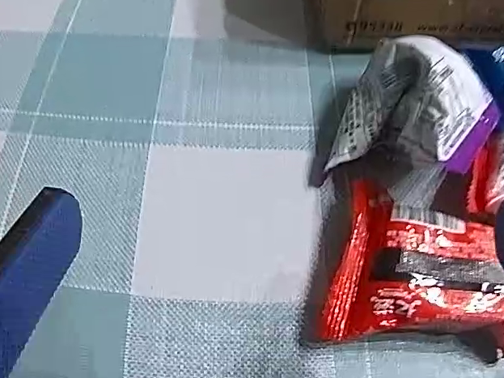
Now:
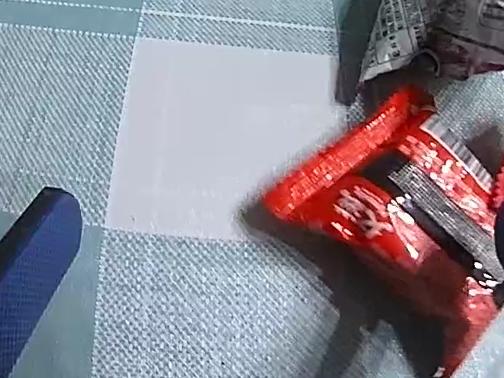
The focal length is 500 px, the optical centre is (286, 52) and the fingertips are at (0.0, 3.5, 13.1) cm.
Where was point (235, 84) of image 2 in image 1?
[229, 179]
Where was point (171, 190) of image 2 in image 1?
[181, 265]
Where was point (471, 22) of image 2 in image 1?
[410, 123]
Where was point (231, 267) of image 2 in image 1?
[227, 322]
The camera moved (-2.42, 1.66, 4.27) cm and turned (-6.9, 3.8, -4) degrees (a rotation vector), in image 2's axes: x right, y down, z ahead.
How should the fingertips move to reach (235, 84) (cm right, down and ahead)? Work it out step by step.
Same point in image 1: (229, 179)
Lens distortion: small
Corrected for the turn = (229, 179) rotated by (6.9, -3.8, 4) degrees = (190, 112)
Disparity in x = 190 - 235 = -45 px
Pixels from centre = 190 - 286 = -96 px
Depth = (focal length * move right - pixels from centre * move ahead) / disparity = (500 * (-2.42) - (-96) * 4.27) / (-45) = (-1210 - (-409.92)) / (-45) = -800.08 / (-45) = 17.8 cm
Right of the camera = (x - centre x) * depth / focal length = (235 - 286) * 17.8 / 500 = -1.8 cm
Down from the camera = (y - centre y) * depth / focal length = (84 - 52) * 17.8 / 500 = 1.1 cm
Offset = (right, down, depth) - fingertips = (-1.8, 1.1, 17.8) - (0.0, 3.5, 13.1) = (-1.8, -2.4, 4.7) cm
Between the fingers? no
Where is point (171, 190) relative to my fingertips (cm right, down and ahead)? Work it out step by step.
Same point in image 1: (181, 265)
Lens distortion: too large to triangulate
Depth by eye: about 14.7 cm
Right of the camera: about -3.6 cm
Down from the camera: about 4.2 cm
Offset = (right, down, depth) - fingertips = (-3.6, 4.2, 14.7) - (0.0, 3.5, 13.1) = (-3.6, 0.7, 1.6) cm
Between the fingers? maybe
